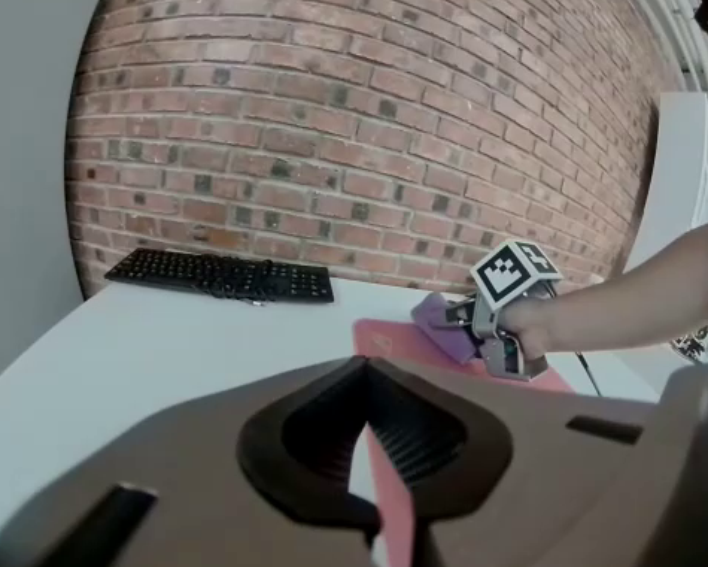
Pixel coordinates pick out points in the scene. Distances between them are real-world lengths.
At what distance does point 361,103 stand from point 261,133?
217 mm

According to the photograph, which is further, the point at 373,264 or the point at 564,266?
the point at 564,266

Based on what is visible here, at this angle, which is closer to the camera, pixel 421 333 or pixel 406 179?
pixel 421 333

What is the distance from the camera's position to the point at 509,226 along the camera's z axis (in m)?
0.554

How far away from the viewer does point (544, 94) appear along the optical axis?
1.205 ft

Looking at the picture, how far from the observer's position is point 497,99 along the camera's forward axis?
37.8 centimetres

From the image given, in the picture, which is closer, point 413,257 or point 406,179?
point 406,179

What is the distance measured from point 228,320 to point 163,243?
0.338 meters

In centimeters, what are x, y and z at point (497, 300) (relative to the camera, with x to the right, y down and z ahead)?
(16.1, 2.3, 22.9)

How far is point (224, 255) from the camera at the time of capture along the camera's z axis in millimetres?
496

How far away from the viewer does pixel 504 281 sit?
0.226m

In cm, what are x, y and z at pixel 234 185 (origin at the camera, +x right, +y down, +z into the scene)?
(-26.1, -20.3, 42.5)

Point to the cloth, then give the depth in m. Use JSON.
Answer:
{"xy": [447, 340], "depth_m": 0.338}

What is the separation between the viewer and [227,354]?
279 millimetres

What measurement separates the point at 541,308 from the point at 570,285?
2.864 feet

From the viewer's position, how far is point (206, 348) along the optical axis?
27.7 cm

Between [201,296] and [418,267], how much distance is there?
1.614 ft

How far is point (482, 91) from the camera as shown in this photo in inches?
14.52
